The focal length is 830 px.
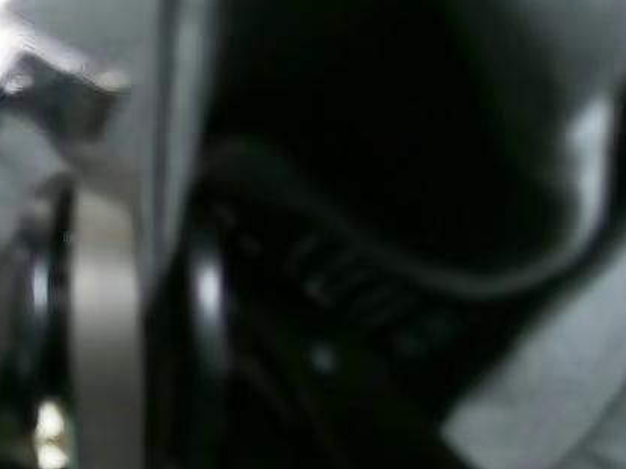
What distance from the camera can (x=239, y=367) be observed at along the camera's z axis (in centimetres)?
8.5

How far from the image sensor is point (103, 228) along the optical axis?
0.311ft

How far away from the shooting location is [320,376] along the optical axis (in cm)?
8.0

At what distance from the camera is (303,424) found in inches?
2.93

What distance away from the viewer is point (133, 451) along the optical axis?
91 mm

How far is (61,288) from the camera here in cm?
9.1

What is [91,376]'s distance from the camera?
0.088 meters

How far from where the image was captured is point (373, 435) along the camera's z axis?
0.074 metres

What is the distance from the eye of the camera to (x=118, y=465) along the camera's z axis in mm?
91
